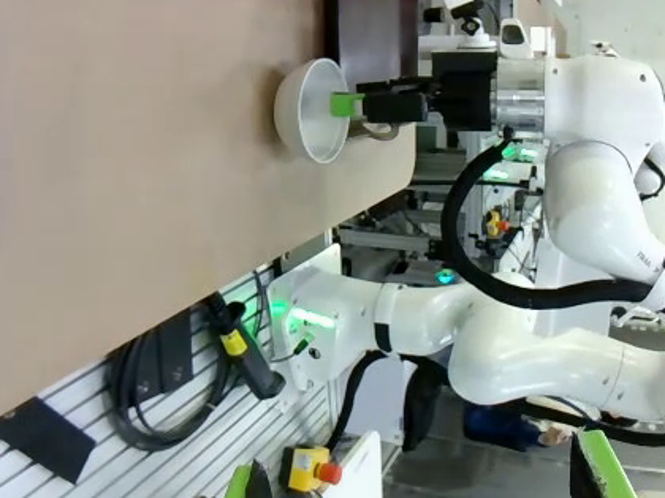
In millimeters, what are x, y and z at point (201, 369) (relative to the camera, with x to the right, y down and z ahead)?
(-195, 177, 825)

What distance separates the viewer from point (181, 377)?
29.10 inches

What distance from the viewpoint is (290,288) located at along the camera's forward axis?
3.111ft

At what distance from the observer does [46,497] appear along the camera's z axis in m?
0.603

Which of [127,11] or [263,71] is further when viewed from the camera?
[263,71]

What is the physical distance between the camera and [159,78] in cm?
48.7

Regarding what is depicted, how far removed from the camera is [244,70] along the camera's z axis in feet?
1.969

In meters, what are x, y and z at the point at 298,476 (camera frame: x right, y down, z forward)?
(-0.071, 0.440, 1.054)

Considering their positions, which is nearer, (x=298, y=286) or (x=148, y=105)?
(x=148, y=105)

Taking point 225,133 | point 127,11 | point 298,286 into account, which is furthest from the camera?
point 298,286

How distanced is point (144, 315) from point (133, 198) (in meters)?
0.109

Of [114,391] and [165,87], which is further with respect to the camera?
[114,391]

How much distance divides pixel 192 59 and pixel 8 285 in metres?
0.275

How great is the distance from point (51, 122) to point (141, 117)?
0.344 ft

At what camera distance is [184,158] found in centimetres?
53.8

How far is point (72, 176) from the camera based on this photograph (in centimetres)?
41.8

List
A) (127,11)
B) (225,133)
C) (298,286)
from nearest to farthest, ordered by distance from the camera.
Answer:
(127,11) → (225,133) → (298,286)

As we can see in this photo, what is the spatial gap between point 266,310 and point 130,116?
0.506 metres

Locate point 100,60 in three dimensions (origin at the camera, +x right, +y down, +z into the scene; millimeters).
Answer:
(-188, -149, 420)

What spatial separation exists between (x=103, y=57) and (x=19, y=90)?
9.2 cm

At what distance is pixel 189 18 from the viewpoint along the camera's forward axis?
50.1cm

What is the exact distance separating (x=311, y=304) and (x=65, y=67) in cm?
64.3

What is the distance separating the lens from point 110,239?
47.0 cm
